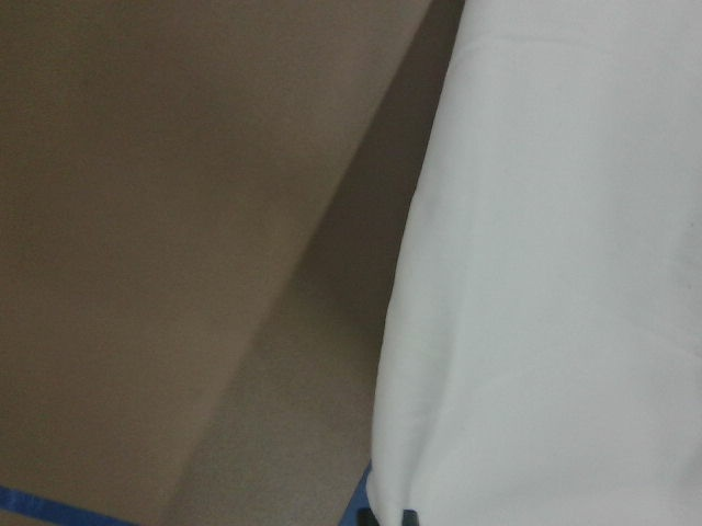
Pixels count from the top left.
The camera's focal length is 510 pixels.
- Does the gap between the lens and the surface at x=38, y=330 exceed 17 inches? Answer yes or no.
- no
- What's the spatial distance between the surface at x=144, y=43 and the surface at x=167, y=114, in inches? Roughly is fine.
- 1 inch
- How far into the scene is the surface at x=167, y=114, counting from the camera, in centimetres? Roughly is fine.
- 19 centimetres
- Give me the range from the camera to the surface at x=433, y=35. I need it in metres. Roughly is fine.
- 0.21 metres
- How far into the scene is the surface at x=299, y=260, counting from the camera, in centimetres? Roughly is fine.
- 21 centimetres
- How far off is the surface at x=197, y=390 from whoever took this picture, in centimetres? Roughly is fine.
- 21 centimetres
